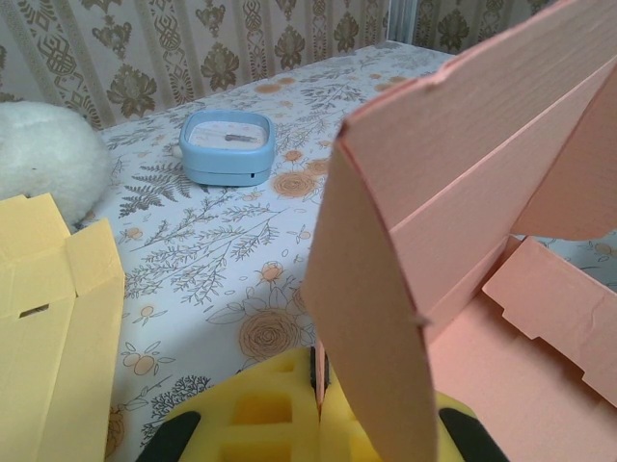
I'd like to know the width of the alarm clock near (226, 144). A rough figure will do.
9 cm.
Find the depth of the alarm clock near (226, 144). A rough figure will do.
37 cm.
between the yellow cardboard blank near (59, 348) and the doubled cardboard near (485, 149) which is further from camera
The yellow cardboard blank.
Distance of the doubled cardboard near (485, 149) relative to the alarm clock near (226, 144)? A rough figure will do.
31 cm.
